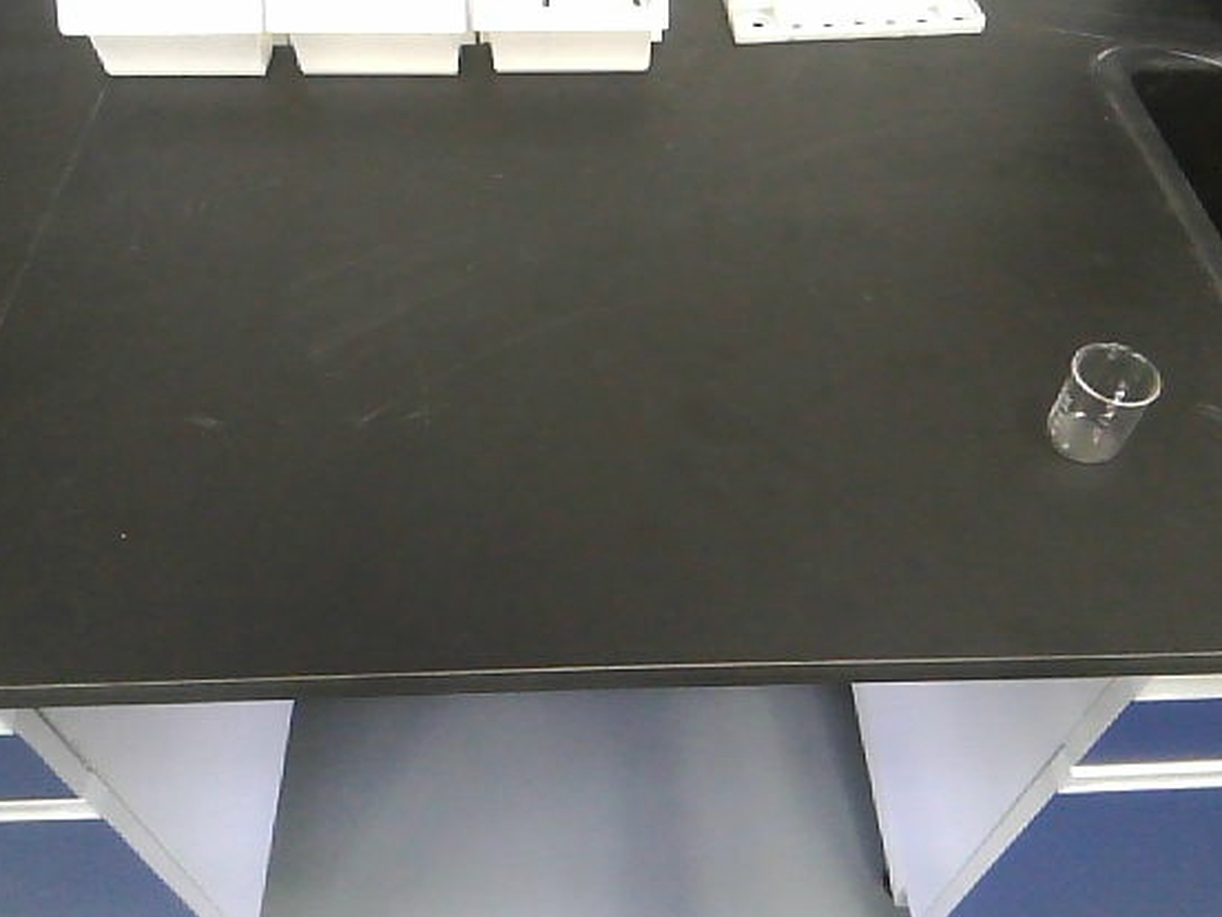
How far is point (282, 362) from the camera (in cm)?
70.1
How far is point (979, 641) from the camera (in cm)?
57.8
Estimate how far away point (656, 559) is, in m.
0.608
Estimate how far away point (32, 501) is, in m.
0.628
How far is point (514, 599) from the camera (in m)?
0.590
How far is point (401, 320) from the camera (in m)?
0.727
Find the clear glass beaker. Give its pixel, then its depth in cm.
(1092, 417), 66.1 cm
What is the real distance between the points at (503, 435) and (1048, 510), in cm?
32.4
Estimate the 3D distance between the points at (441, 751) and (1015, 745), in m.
0.731
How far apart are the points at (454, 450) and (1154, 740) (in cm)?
50.0
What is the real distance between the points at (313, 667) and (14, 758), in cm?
26.4
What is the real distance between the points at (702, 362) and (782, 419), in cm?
6.7
